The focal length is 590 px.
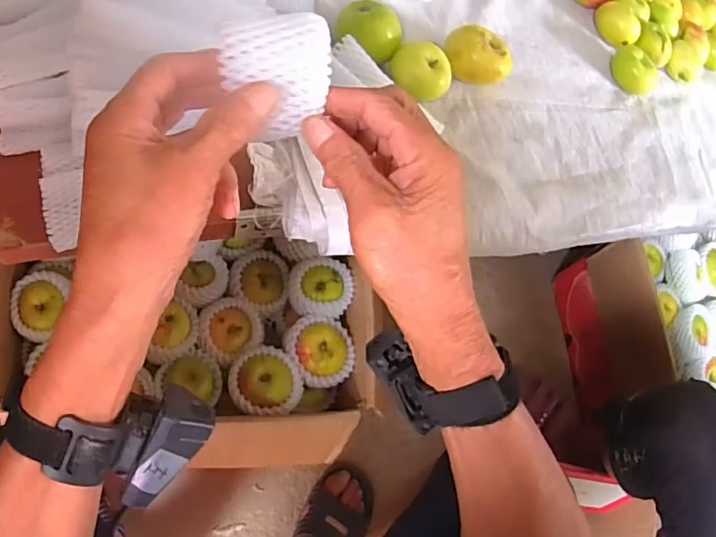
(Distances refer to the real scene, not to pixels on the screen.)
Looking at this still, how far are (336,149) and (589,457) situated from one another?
2.844ft

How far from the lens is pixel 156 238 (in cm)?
24.1

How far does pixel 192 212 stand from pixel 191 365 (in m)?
0.416

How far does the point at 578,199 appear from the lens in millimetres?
589

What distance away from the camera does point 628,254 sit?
2.886 feet

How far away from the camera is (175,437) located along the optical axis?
0.282 meters

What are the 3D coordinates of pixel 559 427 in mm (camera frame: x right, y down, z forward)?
(354, 252, 927)

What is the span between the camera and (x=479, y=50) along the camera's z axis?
0.560m

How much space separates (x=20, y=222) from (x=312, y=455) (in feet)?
1.325

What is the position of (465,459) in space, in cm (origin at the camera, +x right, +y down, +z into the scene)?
(7.0, 11.2, 34.2)

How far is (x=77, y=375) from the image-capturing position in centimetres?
23.4

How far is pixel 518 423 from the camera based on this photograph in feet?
1.092

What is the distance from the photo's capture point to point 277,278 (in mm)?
702

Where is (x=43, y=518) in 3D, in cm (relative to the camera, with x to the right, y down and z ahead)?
(-15.0, 12.4, 23.8)

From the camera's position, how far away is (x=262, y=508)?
0.780m
